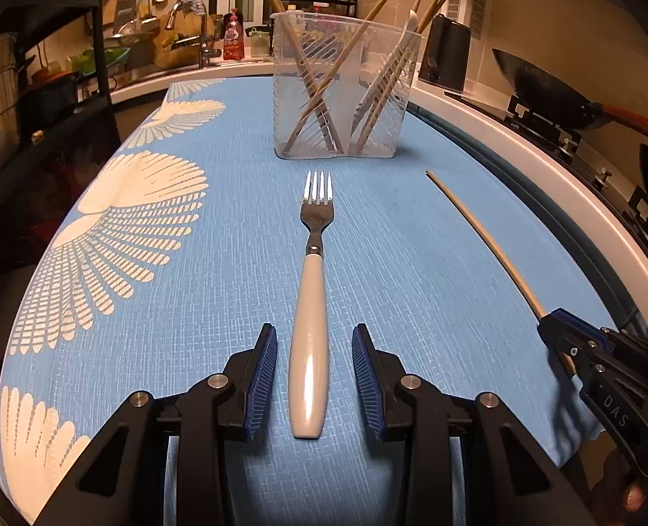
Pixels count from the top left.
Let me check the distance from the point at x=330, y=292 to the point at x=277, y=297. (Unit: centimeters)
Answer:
about 3.0 cm
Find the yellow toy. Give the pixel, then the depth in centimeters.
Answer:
not in the image
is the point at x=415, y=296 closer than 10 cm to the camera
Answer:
no
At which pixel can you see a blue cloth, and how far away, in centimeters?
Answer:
x=236, y=264, 15.8 cm
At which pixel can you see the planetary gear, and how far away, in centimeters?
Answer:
no planetary gear in view
